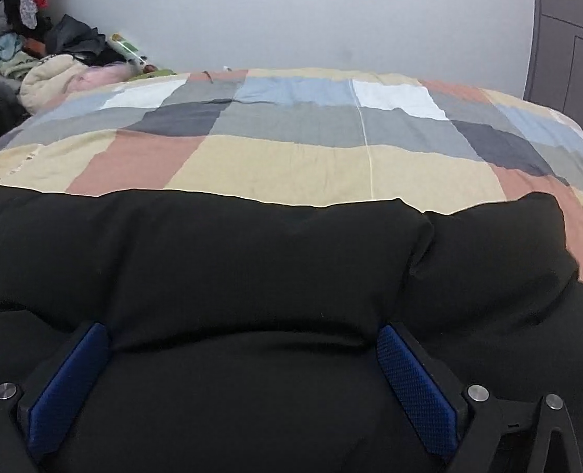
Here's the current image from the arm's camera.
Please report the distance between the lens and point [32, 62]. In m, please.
1.171 m
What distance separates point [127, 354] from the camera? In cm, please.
9.7 cm
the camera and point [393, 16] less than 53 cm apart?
No
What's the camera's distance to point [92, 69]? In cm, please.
131.3 cm
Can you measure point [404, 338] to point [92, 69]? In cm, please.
188.6 cm
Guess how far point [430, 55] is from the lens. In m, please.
1.424 m
